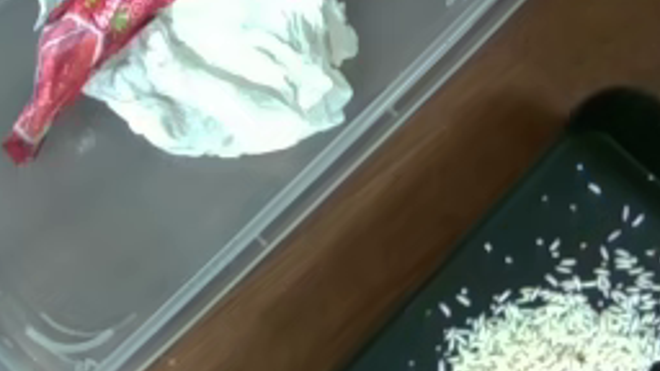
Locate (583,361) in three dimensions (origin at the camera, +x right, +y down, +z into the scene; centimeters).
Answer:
(10.8, 7.5, 38.8)

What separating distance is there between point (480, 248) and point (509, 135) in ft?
0.184

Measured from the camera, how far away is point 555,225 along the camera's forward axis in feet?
1.299

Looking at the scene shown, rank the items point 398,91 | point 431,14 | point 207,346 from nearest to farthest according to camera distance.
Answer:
point 398,91 → point 207,346 → point 431,14

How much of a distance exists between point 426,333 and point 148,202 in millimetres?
138

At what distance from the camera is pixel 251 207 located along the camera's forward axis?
1.269 feet

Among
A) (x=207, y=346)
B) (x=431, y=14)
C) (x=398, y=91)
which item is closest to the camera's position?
(x=398, y=91)

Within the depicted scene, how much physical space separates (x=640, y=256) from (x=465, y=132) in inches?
3.69

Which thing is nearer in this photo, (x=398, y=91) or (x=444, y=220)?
(x=398, y=91)

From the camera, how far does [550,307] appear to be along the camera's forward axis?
15.37 inches

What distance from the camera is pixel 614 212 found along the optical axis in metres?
0.399

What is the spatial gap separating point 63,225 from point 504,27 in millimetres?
231

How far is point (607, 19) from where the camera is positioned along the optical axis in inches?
16.43

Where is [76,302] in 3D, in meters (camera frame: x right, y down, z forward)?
(-0.115, 0.053, 0.375)

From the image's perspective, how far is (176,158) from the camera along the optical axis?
388 millimetres

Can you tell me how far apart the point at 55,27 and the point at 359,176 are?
0.514ft

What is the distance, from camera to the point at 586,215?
0.398m

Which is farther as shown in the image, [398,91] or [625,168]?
[625,168]

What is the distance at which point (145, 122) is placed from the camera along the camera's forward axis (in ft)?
1.206

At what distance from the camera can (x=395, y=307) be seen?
384 millimetres

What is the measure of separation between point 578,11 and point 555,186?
8.9cm

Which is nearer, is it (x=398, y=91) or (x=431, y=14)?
(x=398, y=91)

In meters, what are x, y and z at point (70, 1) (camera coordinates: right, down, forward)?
(-0.119, -0.084, 0.367)
